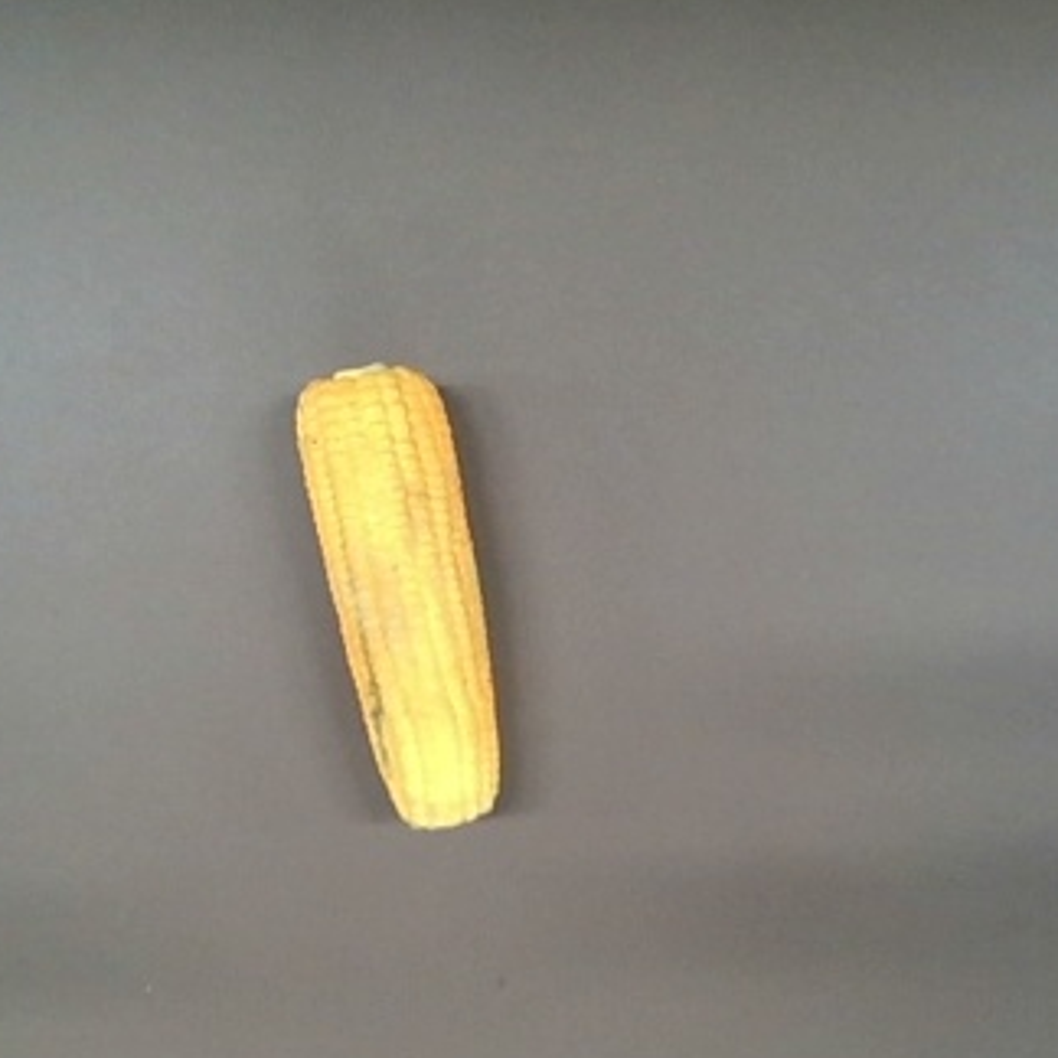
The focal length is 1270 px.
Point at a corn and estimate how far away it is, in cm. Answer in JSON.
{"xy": [377, 432], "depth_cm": 39.7}
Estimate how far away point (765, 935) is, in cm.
47.3
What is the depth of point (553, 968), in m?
0.478
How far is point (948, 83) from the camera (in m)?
0.414
